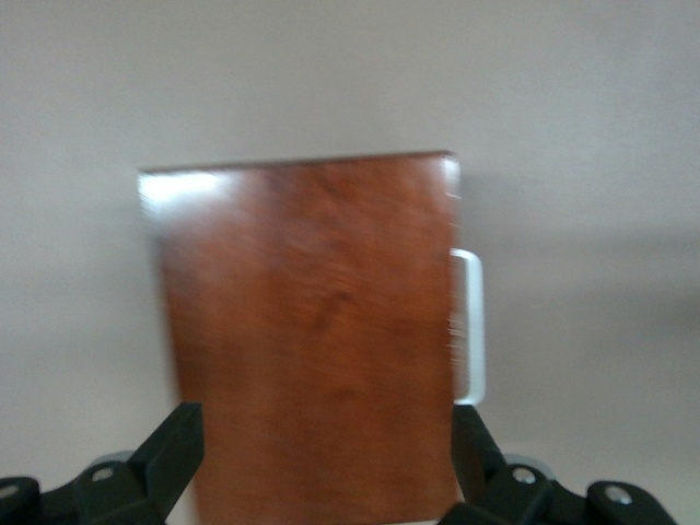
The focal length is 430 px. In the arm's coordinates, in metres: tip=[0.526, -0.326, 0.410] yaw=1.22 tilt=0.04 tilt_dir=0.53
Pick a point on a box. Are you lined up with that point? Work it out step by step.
Box: at (312, 329)
Going straight down, the gripper lands at: (333, 311)
Offset right in the picture ≈ -0.020 m
Offset up in the picture ≈ -0.016 m
Picture right, in the arm's axes = (cos(yaw), sin(yaw)) = (cos(1.22), sin(1.22)) = (0.344, 0.939)
Picture up, in the arm's axes = (-sin(yaw), cos(yaw)) = (-0.939, 0.344)
Move = offset right × picture right + offset up × picture up = -0.020 × (0.344, 0.939) + (-0.016) × (-0.939, 0.344) = (0.008, -0.024) m
Target = tip + move = (0.526, -0.326) + (0.008, -0.024) = (0.534, -0.350) m
Length of the move = √(0.008² + (-0.024)²) = 0.025 m
Lined up (within 0.02 m)? 0.025 ≥ 0.02, so no
